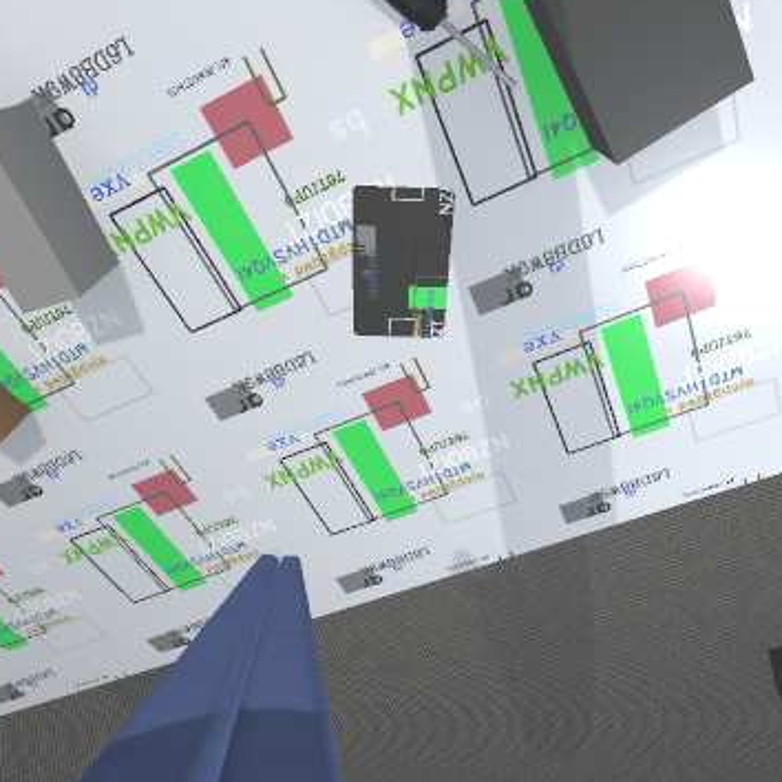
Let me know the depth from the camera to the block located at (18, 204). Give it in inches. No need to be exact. roughly 11 in
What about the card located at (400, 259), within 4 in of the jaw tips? no
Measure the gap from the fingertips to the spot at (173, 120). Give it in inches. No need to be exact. roughly 11 in
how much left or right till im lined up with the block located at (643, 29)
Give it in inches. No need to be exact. 5 in right
